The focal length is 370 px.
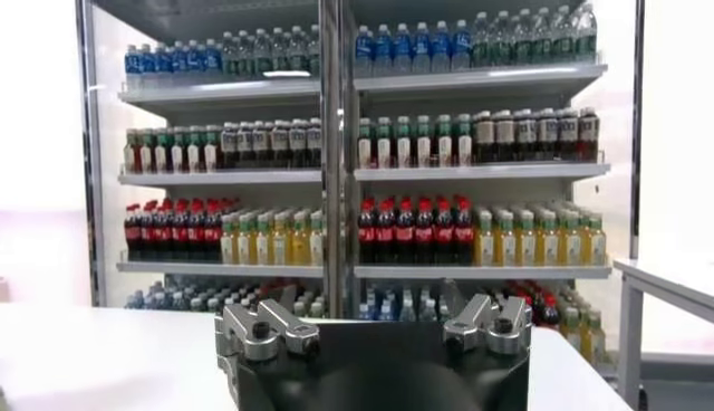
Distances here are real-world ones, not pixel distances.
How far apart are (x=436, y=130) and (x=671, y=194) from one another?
1235mm

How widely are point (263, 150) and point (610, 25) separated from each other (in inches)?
59.36

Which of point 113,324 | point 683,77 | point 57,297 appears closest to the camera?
point 113,324

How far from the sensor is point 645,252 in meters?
1.74

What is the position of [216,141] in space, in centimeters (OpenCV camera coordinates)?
(-57.1, -27.2, 145.9)

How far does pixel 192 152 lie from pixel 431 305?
3.574 feet

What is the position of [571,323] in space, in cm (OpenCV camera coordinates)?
(71.7, 38.5, 125.3)

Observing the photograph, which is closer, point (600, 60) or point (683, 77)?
point (600, 60)

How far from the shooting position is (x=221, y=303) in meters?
1.48

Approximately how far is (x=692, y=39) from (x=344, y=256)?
5.968ft

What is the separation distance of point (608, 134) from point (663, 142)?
376 millimetres

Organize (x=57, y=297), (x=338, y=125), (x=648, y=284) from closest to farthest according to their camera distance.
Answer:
(x=648, y=284)
(x=338, y=125)
(x=57, y=297)

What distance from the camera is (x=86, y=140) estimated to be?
1391 mm

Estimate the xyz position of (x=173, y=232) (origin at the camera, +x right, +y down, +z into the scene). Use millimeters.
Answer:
(-748, 90, 1467)

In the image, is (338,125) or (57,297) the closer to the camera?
(338,125)

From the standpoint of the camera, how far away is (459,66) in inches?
53.38

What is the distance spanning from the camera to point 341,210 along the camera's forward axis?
127.0cm

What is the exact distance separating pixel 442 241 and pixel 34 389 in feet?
3.69

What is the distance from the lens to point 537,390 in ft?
1.44

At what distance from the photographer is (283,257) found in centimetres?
141.0

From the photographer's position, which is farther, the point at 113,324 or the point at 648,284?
the point at 648,284

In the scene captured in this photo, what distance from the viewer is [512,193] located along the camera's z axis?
1600mm

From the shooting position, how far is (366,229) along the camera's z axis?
1.36 m
